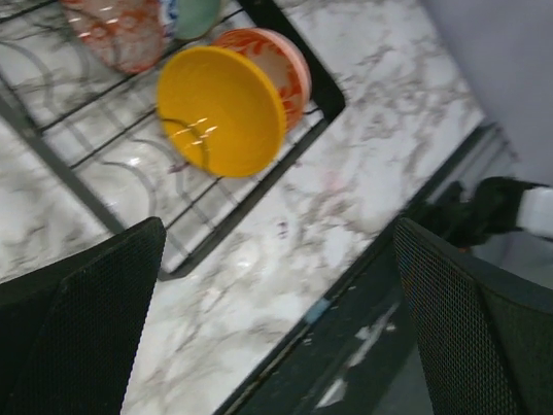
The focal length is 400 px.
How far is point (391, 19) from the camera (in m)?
0.686
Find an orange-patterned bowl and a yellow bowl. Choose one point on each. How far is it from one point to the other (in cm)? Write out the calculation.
Orange-patterned bowl: at (253, 42), depth ≈ 36.5 cm
Yellow bowl: at (221, 109), depth ≈ 37.4 cm
Offset across the image ≈ 6.7 cm
Depth offset = 37.4 - 36.5 = 0.9 cm
Total distance = √(offset across the image² + depth offset²) = √(6.7² + 0.9²) = 6.8 cm
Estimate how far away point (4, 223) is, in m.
0.312
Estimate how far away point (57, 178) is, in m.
0.340
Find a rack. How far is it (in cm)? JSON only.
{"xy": [83, 114], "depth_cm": 36.4}
